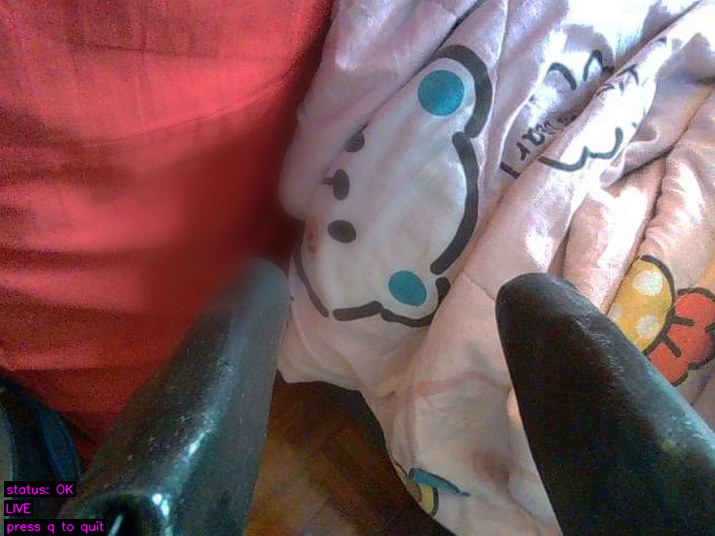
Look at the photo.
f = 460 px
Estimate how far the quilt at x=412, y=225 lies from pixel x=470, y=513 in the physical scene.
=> about 22.9 centimeters
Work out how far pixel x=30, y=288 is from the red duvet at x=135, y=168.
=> about 10.3 centimeters
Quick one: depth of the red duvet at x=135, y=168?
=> about 24.1 centimeters
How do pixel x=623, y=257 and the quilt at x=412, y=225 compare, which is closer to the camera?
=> pixel x=623, y=257
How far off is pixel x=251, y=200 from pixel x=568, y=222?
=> about 23.9 centimeters
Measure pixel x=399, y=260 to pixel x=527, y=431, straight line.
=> about 22.6 centimeters
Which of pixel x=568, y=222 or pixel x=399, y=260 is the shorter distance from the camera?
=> pixel x=568, y=222
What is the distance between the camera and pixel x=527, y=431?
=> about 8.9 centimeters
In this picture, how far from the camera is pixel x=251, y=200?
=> about 37.2 centimeters
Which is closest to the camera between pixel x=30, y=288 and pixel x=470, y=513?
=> pixel x=30, y=288
